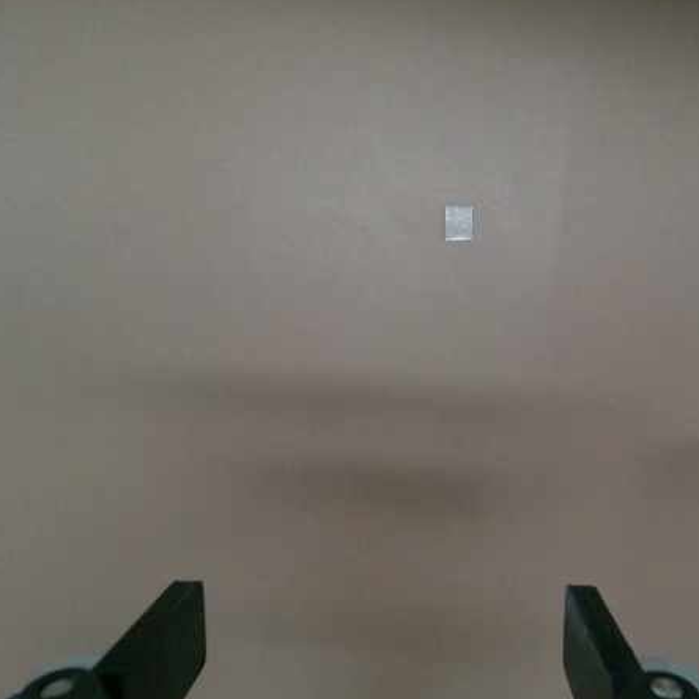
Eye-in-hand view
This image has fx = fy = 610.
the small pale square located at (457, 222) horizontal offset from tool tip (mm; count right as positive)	38
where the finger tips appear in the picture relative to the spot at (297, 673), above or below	above
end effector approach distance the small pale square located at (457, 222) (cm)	39
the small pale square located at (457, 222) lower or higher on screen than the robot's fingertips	higher
